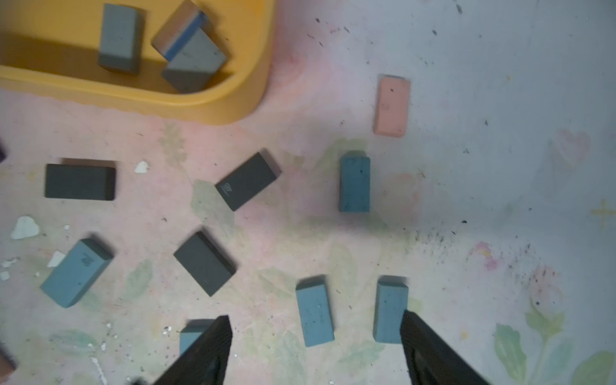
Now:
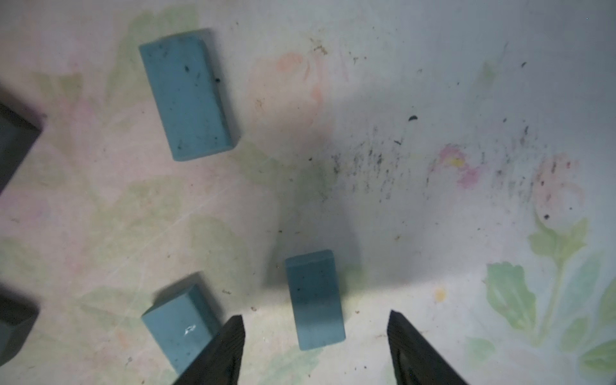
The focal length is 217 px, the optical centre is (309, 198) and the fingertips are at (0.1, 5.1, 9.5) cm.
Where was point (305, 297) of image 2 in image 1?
[387, 308]
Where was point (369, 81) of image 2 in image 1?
[444, 196]
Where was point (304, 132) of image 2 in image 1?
[404, 213]
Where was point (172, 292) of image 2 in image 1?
[311, 282]
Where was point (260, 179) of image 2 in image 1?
[374, 231]
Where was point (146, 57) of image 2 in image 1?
[343, 161]
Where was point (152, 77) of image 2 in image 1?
[343, 170]
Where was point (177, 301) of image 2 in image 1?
[318, 287]
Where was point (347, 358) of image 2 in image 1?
[397, 360]
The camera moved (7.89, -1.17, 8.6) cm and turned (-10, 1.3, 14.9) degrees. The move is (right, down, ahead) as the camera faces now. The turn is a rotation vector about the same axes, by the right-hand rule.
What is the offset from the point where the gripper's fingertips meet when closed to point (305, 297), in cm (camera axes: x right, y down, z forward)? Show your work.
In image 1: (387, 308)
Lens distortion: small
Corrected for the turn = (387, 308) rotated by (10, -1.3, -14.9) degrees = (396, 243)
Shift in x = 396 - 305 = 91 px
Pixels from centre = 396 - 309 = 87 px
Depth = (focal length * move right - pixels from centre * move ahead) / shift = (217 * 7.89 - 87 * 8.6) / 91 = (1712.13 - 748.2) / 91 = 963.93 / 91 = 10.6 cm
Right of the camera ~ -0.2 cm
Down from the camera ~ 4.5 cm
From the fingertips = (right, down, depth) - fingertips = (-0.2, 4.5, 10.6) - (0.1, 5.1, 9.5) = (-0.3, -0.6, 1.1) cm
Between the fingers? maybe
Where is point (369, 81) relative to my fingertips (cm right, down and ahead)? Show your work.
In image 1: (444, 196)
Lens distortion: small
Corrected for the turn = (444, 196) rotated by (10, -1.3, -14.9) degrees = (431, 123)
Shift in x = 431 - 369 = 62 px
Pixels from centre = 431 - 309 = 122 px
Depth = (focal length * move right - pixels from centre * move ahead) / shift = (217 * 7.89 - 122 * 8.6) / 62 = (1712.13 - 1049.2) / 62 = 662.93 / 62 = 10.7 cm
Right of the camera ~ 2.9 cm
Down from the camera ~ -5.5 cm
From the fingertips = (right, down, depth) - fingertips = (2.9, -5.5, 10.7) - (0.1, 5.1, 9.5) = (2.8, -10.6, 1.2) cm
Between the fingers? no
